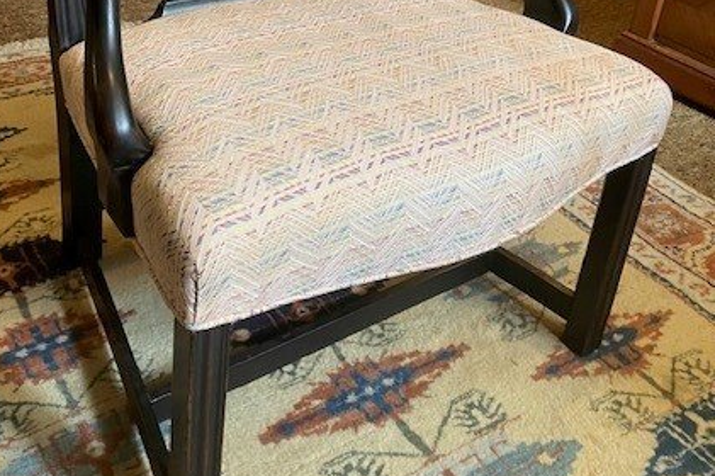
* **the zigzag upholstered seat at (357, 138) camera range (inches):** 48
